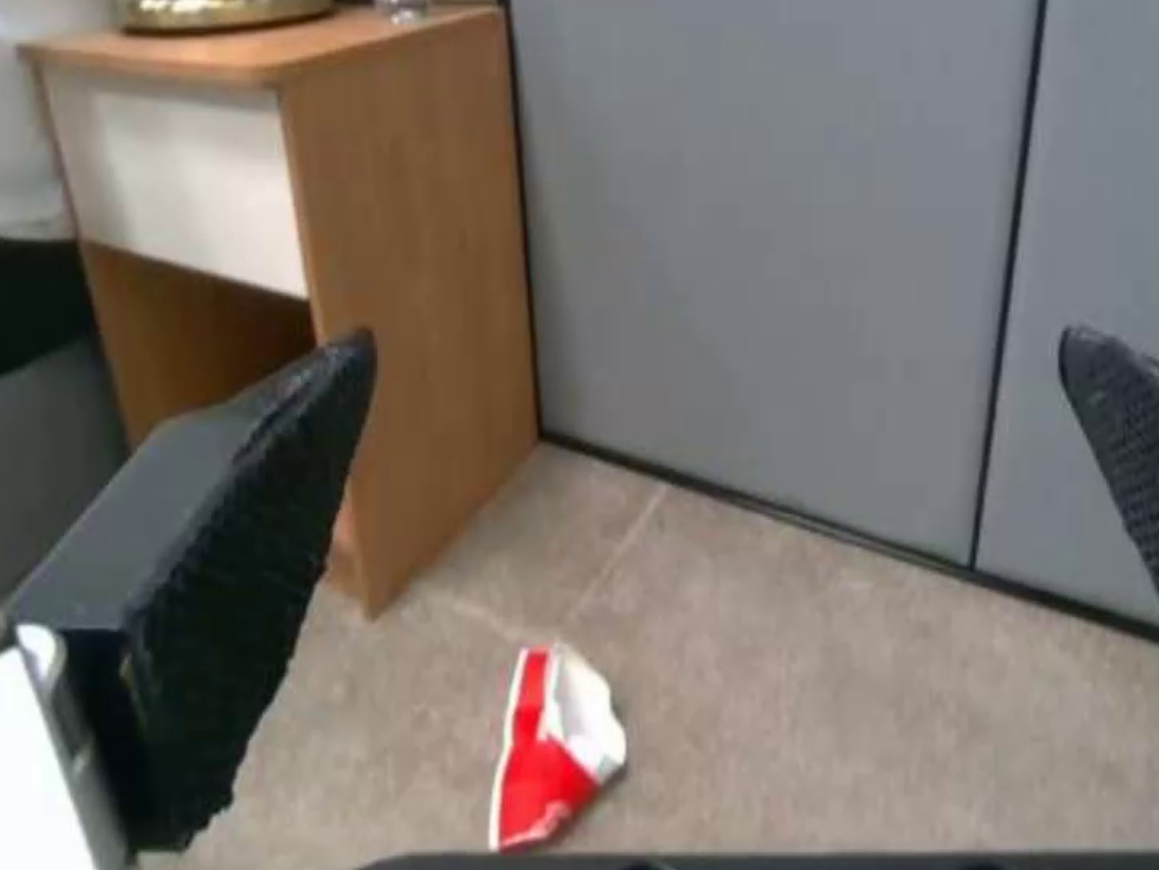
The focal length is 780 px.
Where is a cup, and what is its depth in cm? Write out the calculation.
Pixel: (558, 742)
Opposite edges: (504, 741), (625, 761)
Size in the image = sqrt((625 - 504)^2 + (761 - 741)^2) = 123 px
Real size: about 10.9 cm
Depth = focal length * real size / size in the image = 780 * 10.9 / 123 = 69.1 cm
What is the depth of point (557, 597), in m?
0.838
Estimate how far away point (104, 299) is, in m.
0.895
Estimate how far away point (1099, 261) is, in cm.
64.8
